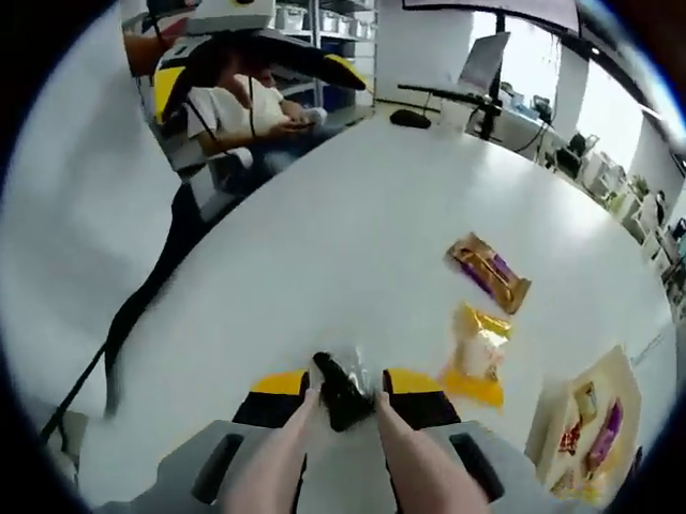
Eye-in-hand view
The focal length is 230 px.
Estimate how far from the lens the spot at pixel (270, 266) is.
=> 0.195 meters
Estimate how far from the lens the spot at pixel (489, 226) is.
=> 0.226 meters
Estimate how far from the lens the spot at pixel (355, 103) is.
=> 2.927 meters
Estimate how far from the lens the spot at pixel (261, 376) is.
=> 0.136 meters
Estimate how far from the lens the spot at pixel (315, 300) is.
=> 0.174 meters
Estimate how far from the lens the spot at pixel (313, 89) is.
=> 1.644 meters
